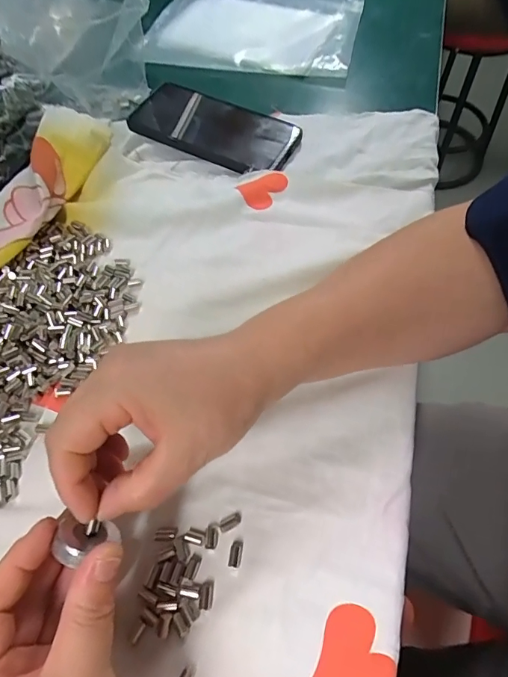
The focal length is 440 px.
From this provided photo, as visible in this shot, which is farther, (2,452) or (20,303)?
(20,303)

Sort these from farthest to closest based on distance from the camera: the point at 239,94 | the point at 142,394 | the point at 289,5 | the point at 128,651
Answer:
the point at 289,5
the point at 239,94
the point at 128,651
the point at 142,394

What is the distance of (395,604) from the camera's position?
231 mm

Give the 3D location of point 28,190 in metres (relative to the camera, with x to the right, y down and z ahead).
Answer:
(-0.186, -0.123, 0.362)

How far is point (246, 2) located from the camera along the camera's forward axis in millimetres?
556

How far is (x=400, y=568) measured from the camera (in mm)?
239

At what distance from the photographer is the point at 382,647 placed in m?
0.221

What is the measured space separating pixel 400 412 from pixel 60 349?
23.4 cm

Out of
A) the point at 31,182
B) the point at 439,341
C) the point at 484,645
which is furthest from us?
the point at 484,645

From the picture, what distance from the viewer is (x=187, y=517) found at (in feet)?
0.840

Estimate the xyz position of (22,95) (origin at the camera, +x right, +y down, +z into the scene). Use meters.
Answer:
(-0.217, -0.227, 0.407)

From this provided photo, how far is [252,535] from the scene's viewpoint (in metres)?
0.250

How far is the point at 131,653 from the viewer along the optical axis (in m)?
0.220

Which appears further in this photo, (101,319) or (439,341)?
(101,319)

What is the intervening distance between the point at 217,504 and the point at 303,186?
0.273m

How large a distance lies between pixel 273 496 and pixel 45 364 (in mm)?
179

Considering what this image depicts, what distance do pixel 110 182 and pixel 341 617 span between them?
373 mm

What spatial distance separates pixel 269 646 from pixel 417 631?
0.521 metres

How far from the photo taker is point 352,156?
1.347 feet

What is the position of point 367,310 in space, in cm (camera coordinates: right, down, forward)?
(6.2, -1.5, 24.0)

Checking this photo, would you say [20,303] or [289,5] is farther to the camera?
[289,5]

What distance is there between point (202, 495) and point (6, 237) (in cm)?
24.9

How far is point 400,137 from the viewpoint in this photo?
1.388 ft
